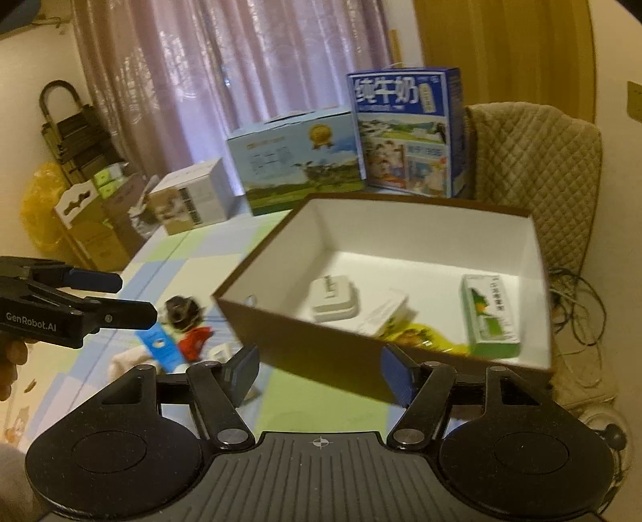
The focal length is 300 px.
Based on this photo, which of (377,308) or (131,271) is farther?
(131,271)

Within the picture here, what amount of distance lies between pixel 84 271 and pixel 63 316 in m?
0.121

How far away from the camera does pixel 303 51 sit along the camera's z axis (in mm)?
1176

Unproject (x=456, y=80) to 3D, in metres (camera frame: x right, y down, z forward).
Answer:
(0.263, -0.380, 0.445)

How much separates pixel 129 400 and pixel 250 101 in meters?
1.646

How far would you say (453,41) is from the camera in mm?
464

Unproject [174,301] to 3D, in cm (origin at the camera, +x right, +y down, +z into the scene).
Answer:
(-24.9, 4.0, 47.2)

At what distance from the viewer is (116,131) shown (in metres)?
1.517

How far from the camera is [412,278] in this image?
442 millimetres

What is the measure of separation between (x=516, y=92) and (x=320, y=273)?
637 millimetres

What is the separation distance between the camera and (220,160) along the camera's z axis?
0.714 meters

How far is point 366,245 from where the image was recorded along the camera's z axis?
0.492 m

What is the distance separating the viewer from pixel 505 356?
299 millimetres

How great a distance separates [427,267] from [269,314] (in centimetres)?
28.0

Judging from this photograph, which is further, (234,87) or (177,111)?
(177,111)

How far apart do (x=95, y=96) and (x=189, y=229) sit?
1.752 meters

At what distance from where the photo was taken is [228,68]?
48.11 inches

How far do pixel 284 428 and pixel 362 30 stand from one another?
1.500 m

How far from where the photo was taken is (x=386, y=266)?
47.6 centimetres

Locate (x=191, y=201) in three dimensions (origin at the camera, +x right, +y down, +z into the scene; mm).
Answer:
(-317, -189, 678)

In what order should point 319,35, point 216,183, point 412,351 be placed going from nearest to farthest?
point 412,351
point 216,183
point 319,35

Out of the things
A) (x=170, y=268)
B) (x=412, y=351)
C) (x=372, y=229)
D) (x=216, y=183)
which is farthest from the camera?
(x=216, y=183)

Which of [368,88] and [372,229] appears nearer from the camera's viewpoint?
[372,229]
